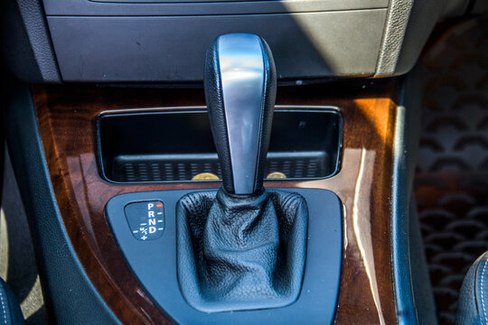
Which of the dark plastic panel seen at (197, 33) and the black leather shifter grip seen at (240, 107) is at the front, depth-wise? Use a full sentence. Of the dark plastic panel seen at (197, 33) and the black leather shifter grip seen at (240, 107), the lower depth value goes to the black leather shifter grip.
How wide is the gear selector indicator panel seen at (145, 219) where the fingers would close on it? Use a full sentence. The breadth of the gear selector indicator panel seen at (145, 219) is about 2.9 cm.
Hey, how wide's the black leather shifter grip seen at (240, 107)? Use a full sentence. The black leather shifter grip seen at (240, 107) is approximately 4.0 cm in width.
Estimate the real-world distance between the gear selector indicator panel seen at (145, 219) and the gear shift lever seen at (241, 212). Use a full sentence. A straight line from the gear selector indicator panel seen at (145, 219) to the gear shift lever seen at (241, 212) would be 7.5 cm long.
